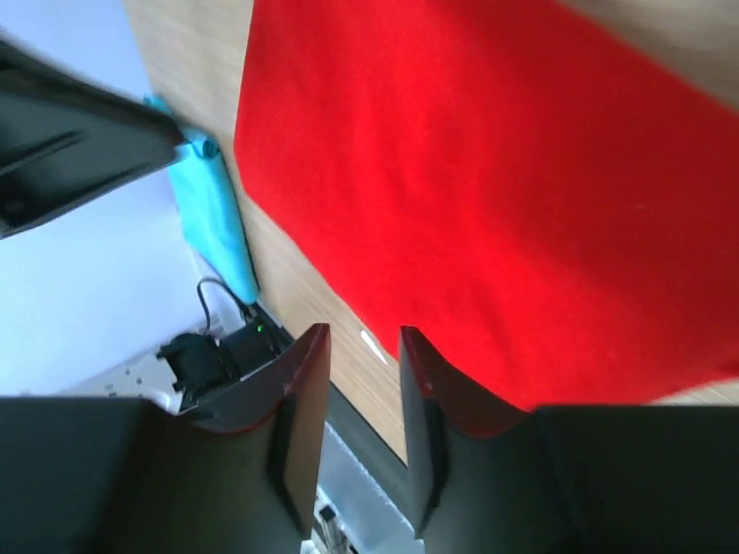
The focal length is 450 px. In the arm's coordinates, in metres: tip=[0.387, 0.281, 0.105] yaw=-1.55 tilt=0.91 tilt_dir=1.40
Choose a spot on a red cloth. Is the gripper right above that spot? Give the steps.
Red cloth: pixel (497, 179)
Where the gripper would land: (504, 249)
Offset right in the image ≈ -0.009 m
Offset up in the image ≈ 0.027 m
Image right, in the arm's axes = (cos(yaw), sin(yaw)) = (cos(-1.55), sin(-1.55)) = (0.021, -1.000)
Image up, in the arm's axes = (-sin(yaw), cos(yaw)) = (1.000, 0.021)
Move = offset right × image right + offset up × image up = -0.009 × (0.021, -1.000) + 0.027 × (1.000, 0.021) = (0.027, 0.010) m
Goal = tip + move = (0.387, 0.281) + (0.027, 0.010) = (0.414, 0.291) m
Distance to move = √(0.027² + 0.010²) = 0.029 m
Lined up (within 0.02 m)? 0.029 ≥ 0.02, so no
